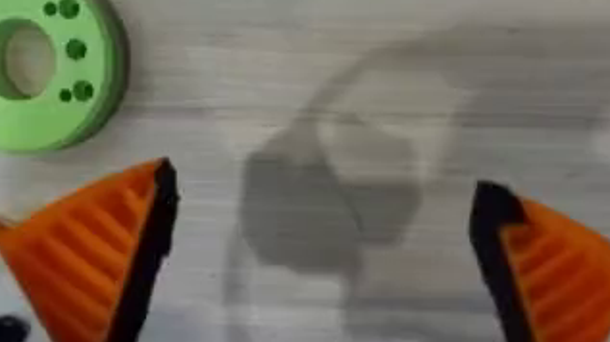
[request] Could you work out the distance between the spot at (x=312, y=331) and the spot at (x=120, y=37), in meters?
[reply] 0.167 meters
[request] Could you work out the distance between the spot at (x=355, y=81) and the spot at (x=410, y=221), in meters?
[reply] 0.071 meters
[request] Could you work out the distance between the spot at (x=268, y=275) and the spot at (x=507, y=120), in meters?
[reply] 0.134 meters
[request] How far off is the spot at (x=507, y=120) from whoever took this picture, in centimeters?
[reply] 32.1 centimeters
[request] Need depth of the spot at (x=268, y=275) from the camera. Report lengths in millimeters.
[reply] 341 millimeters
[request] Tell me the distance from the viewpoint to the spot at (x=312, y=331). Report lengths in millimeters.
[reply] 341 millimeters
